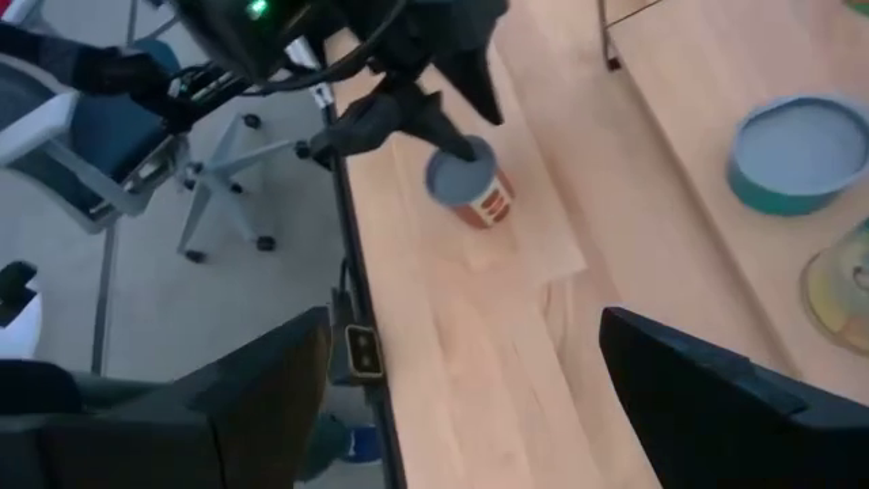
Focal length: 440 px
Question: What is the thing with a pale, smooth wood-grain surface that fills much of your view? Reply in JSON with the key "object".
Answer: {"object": "wooden tabletop"}

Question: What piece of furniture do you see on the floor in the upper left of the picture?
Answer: It is an office chair with a wheeled base.

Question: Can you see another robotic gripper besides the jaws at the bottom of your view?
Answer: Yes, there is one.

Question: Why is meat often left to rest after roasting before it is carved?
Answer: Resting lets the juices settle back through the meat, so less runs out when it is cut.

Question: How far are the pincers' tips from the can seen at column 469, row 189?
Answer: Approx. 255mm.

